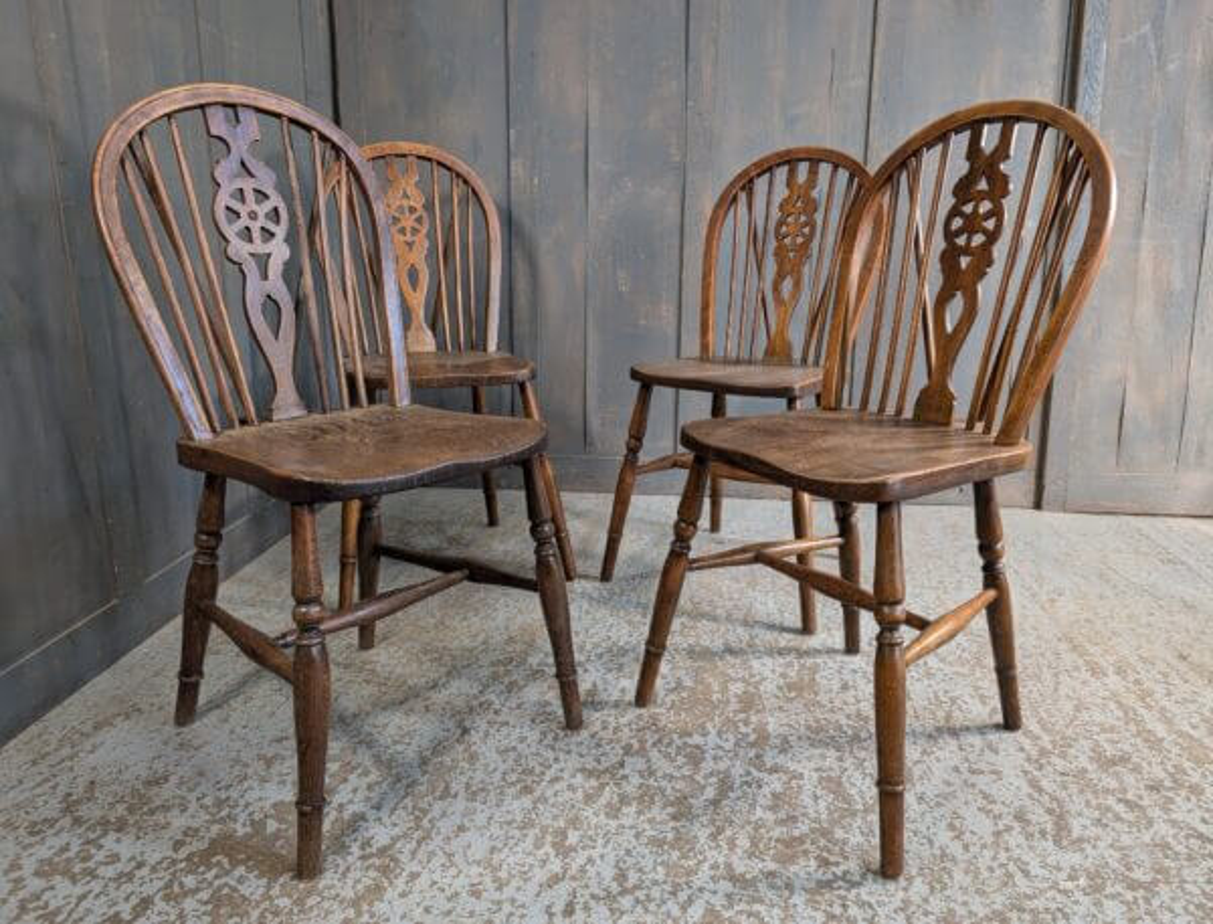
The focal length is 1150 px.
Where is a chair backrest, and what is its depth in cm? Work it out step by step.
Location: (251, 249)
Endpoints: (162, 91), (328, 407)
Size in the image = sqrt((328 - 162)^2 + (407 - 91)^2) = 357 px
Actual size: about 49.3 cm
Distance = focal length * actual size / size in the image = 1150 * 49.3 / 357 = 158.8 cm
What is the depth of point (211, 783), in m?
1.395
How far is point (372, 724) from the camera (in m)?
1.527
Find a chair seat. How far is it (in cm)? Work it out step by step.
Location: (364, 449)
Endpoints: (182, 462), (546, 437)
Size in the image = sqrt((546 - 182)^2 + (462 - 437)^2) = 365 px
Actual size: about 43.1 cm
Distance = focal length * actual size / size in the image = 1150 * 43.1 / 365 = 135.8 cm
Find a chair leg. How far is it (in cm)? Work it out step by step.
Location: (308, 690)
Endpoints: (304, 504), (312, 876)
Size in the image = sqrt((312 - 304)^2 + (876 - 504)^2) = 372 px
Actual size: about 40.0 cm
Distance = focal length * actual size / size in the image = 1150 * 40.0 / 372 = 123.7 cm
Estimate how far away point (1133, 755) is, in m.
1.459
